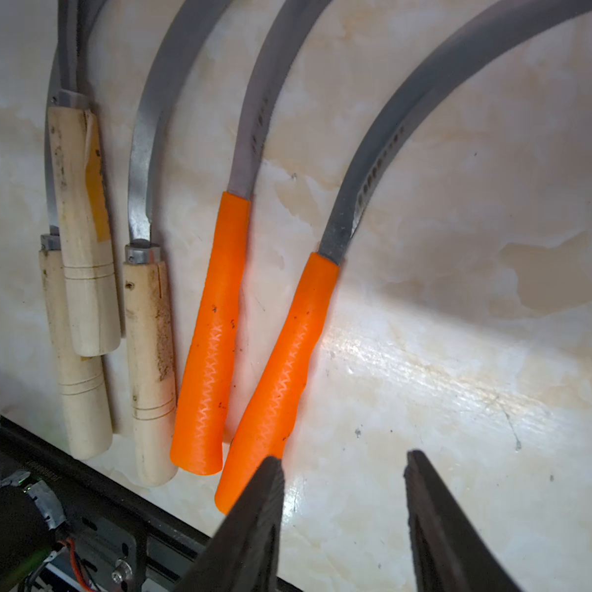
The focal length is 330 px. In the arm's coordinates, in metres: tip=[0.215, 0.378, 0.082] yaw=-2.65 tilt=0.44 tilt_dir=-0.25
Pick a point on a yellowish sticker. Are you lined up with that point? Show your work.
Yellowish sticker: at (95, 205)
Spot straight below the gripper: (396, 375)
Gap right in the image ≈ -0.165 m
Gap up in the image ≈ 0.075 m
Image right, in the arm's axes = (cos(yaw), sin(yaw)) = (cos(-2.65), sin(-2.65)) = (-0.882, -0.472)
Image up, in the arm's axes = (-sin(yaw), cos(yaw)) = (0.472, -0.882)
Move = gap right × image right + gap up × image up = -0.165 × (-0.882, -0.472) + 0.075 × (0.472, -0.882) = (0.181, 0.012) m
Goal = tip + move = (0.215, 0.378) + (0.181, 0.012) = (0.396, 0.390) m
Length of the move = √(0.181² + 0.012²) = 0.181 m
Lined up (within 0.02 m)? 0.181 ≥ 0.02, so no
